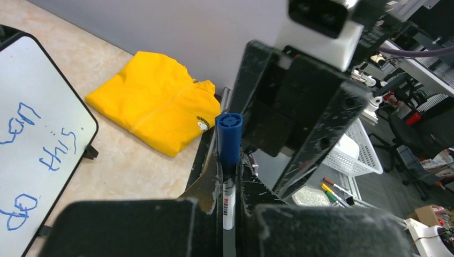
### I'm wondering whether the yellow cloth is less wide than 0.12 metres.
No

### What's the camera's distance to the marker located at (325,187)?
It's roughly 0.757 metres from the lens.

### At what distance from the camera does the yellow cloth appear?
Looks like 0.603 metres.

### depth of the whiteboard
I'd say 0.361 metres.

